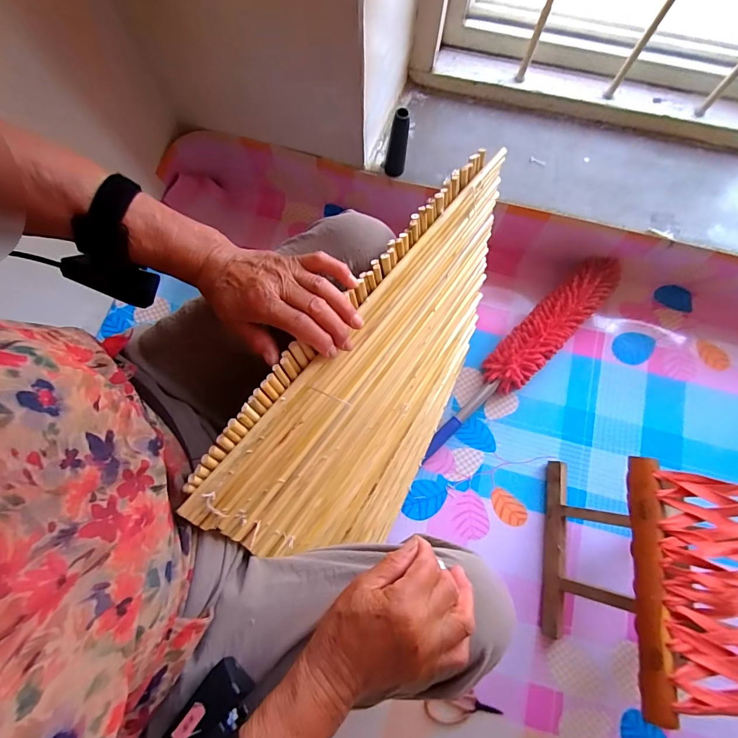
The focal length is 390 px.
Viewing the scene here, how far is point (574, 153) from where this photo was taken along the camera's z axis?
70.2 centimetres

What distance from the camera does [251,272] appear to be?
1.066 ft

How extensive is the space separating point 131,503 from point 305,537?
22.7cm

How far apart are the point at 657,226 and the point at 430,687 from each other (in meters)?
0.757

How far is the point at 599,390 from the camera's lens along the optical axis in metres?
0.747

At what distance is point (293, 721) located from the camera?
0.255 metres

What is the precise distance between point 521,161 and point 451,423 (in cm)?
49.2

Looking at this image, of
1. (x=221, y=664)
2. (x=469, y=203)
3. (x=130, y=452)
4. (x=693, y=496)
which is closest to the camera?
(x=130, y=452)

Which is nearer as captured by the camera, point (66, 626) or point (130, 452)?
point (66, 626)

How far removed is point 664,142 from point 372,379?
73.9 centimetres

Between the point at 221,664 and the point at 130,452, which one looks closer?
the point at 130,452

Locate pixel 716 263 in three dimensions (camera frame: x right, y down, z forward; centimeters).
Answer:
(61.4, -18.7, 68.4)

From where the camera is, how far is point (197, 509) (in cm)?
29.8

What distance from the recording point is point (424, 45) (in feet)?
2.227

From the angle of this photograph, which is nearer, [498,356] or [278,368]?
[278,368]

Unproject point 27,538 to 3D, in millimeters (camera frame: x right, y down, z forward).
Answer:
(-166, 83, 188)

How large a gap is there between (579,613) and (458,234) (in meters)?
0.681

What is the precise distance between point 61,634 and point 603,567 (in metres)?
0.757

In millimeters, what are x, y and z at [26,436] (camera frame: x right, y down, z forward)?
(-174, 34, 196)

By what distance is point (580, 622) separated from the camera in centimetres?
66.4

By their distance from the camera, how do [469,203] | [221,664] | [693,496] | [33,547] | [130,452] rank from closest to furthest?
[33,547], [130,452], [221,664], [469,203], [693,496]

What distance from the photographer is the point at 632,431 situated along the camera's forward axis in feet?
2.348

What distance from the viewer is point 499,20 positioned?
68.9 centimetres
